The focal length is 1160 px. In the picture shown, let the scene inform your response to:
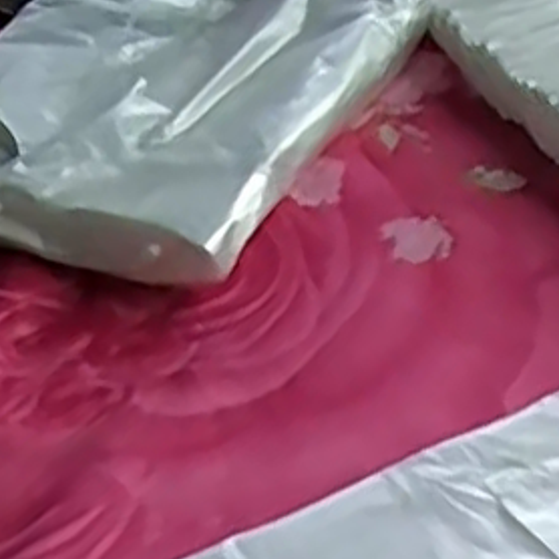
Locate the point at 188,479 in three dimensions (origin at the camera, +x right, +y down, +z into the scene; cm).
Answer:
(-3.9, 8.7, 52.3)

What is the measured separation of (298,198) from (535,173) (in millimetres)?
141

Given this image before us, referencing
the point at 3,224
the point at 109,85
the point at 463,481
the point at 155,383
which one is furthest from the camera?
the point at 109,85

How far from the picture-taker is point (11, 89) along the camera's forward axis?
2.383 feet

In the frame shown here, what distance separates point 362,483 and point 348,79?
26.7 cm

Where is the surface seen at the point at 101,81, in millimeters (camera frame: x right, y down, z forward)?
(-106, -119, 706)

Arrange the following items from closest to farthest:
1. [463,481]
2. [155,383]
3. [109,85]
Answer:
1. [463,481]
2. [155,383]
3. [109,85]

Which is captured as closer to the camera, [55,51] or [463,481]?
[463,481]

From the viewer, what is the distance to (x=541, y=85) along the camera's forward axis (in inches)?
26.55

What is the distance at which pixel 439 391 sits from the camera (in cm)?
54.9

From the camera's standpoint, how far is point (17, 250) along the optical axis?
0.63 m

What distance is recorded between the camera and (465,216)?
25.60 inches

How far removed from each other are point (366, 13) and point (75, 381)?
0.30m

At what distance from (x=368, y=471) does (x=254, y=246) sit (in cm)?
15.5

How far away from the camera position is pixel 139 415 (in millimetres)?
551

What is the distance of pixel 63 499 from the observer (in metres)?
0.52

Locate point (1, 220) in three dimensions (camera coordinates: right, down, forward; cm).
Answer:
(-14.6, -3.2, 63.2)

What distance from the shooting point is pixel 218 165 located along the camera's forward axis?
2.018 feet

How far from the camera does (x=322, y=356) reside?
0.57 meters

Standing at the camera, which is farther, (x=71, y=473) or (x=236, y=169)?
(x=236, y=169)

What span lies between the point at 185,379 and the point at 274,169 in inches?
4.88

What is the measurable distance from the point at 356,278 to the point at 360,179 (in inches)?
3.42

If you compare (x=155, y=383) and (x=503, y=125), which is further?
(x=503, y=125)
